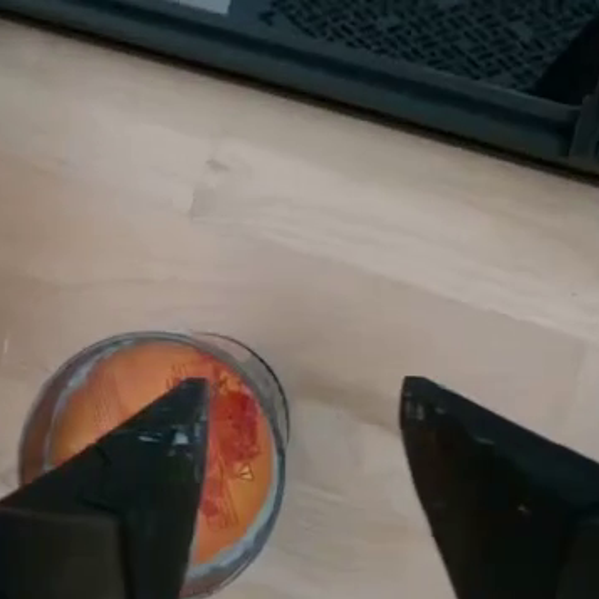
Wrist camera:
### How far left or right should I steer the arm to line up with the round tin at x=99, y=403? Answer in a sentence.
I'd say 5.8 cm left.

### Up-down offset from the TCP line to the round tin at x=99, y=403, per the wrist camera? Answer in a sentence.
Nudge it 3.3 cm down.

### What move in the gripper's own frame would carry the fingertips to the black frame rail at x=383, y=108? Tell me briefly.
About 4.6 cm right, 5.4 cm up and 14.9 cm forward.

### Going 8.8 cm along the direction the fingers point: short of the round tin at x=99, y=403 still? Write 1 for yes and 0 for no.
0

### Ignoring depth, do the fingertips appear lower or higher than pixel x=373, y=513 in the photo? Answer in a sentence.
The fingertips are higher in the photo.

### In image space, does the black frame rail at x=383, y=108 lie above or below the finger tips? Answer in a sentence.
The black frame rail at x=383, y=108 appears above the finger tips in the photo.

